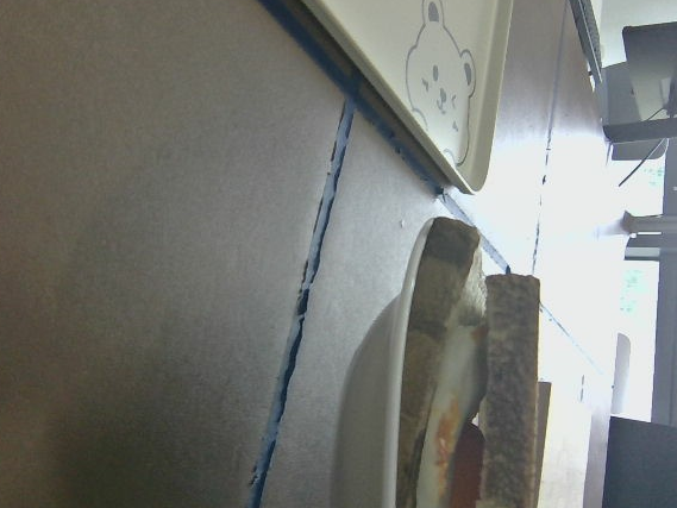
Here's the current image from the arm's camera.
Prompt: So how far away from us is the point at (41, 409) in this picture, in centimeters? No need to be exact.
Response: Around 15 cm

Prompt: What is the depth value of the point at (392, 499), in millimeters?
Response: Around 145 mm

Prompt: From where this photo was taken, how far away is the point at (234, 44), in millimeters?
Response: Around 212 mm

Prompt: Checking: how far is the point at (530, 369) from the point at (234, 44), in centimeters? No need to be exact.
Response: Around 16 cm

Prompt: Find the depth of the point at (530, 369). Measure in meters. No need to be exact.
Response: Around 0.17 m

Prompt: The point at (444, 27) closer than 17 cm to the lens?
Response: No

